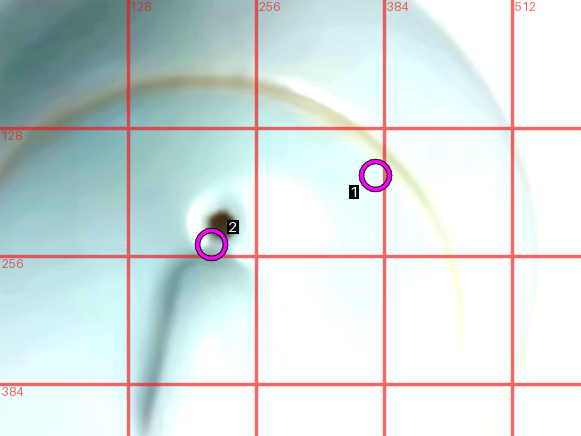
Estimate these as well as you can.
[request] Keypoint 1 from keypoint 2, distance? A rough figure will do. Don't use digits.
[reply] Fourteen millimetres
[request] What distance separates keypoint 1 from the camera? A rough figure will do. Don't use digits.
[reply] Eighty-six millimetres
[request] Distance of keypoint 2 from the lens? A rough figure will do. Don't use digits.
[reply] Eighty-four millimetres
